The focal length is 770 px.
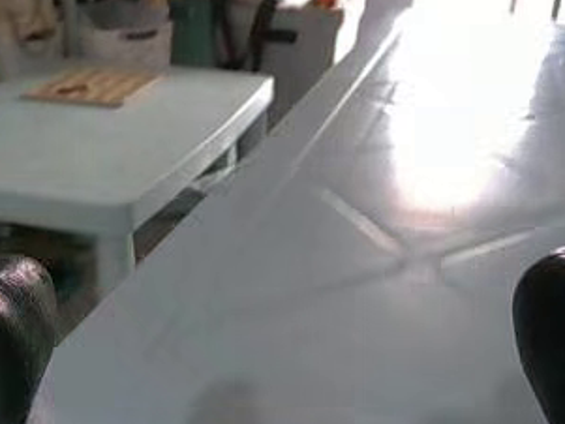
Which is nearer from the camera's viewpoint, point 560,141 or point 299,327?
point 299,327

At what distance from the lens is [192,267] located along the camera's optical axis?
29.1 cm

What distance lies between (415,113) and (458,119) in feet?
0.09

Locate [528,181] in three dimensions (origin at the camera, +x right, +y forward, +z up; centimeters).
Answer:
(11.7, 37.4, 1.4)

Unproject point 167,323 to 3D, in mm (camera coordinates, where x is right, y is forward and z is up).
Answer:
(-39, 256, -38)

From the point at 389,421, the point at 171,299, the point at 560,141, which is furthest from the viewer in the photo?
the point at 560,141

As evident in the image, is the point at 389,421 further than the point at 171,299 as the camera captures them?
No

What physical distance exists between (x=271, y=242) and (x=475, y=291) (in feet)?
0.28

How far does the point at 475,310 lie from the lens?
0.26 metres

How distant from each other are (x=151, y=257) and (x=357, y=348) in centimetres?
9.6

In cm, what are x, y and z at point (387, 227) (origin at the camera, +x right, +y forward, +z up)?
(4.4, 32.7, -0.7)

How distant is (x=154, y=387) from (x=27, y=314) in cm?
14.0

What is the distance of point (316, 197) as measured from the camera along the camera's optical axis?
355mm

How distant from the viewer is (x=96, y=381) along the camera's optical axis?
0.23 meters

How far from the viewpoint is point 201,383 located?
0.23m

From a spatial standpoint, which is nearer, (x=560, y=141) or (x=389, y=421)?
(x=389, y=421)

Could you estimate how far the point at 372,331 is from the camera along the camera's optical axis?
25.0cm

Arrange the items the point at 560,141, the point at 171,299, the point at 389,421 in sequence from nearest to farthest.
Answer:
1. the point at 389,421
2. the point at 171,299
3. the point at 560,141

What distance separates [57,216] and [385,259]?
75.4 centimetres

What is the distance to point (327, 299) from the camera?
0.27m

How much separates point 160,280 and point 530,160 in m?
0.22

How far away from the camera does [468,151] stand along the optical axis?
0.42 meters

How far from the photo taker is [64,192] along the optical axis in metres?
0.99
